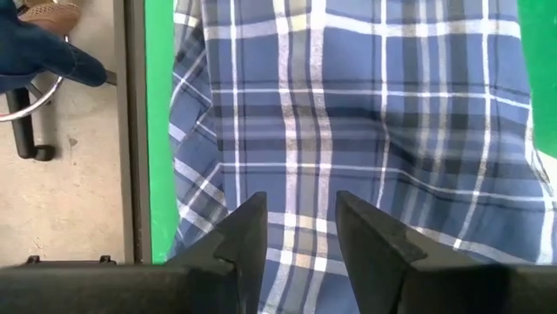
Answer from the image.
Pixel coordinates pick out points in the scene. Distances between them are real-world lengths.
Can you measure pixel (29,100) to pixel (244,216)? 1165 millimeters
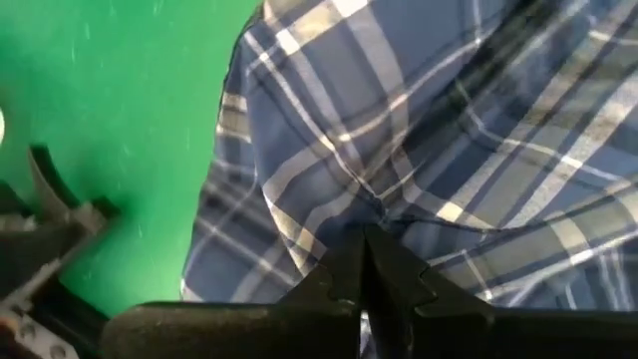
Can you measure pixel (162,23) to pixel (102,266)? 144 millimeters
